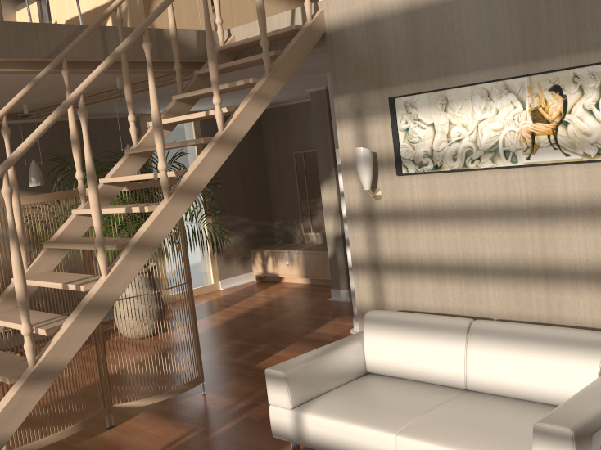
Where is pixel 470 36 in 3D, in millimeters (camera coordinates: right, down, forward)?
(951, -1056, 4001)

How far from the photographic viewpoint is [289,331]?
7092 millimetres

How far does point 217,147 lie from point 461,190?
1433mm

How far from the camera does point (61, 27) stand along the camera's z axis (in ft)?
15.2

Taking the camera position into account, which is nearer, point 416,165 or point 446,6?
point 446,6

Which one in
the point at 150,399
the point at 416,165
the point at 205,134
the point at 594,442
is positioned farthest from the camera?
the point at 205,134

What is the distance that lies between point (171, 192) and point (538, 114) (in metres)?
2.01

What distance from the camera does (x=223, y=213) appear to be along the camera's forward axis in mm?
9882

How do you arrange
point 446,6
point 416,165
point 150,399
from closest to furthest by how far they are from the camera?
point 446,6
point 416,165
point 150,399

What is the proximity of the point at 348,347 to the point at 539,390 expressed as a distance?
3.78 feet

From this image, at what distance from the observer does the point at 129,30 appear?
16.3 ft

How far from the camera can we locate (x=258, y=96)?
436cm

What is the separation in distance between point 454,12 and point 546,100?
0.76m

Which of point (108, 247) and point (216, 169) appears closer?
point (108, 247)

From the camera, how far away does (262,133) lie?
10.4m

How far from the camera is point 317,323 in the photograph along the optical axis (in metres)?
7.28

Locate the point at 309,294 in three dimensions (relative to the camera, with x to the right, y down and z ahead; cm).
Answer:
(12, 84, 876)

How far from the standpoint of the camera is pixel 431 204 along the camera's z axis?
14.3 ft

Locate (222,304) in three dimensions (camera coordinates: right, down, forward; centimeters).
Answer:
(-94, 96, 880)

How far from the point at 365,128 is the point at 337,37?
634mm

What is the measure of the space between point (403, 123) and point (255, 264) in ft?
19.3

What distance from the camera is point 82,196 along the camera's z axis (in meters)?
4.60

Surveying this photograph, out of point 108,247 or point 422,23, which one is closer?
point 108,247
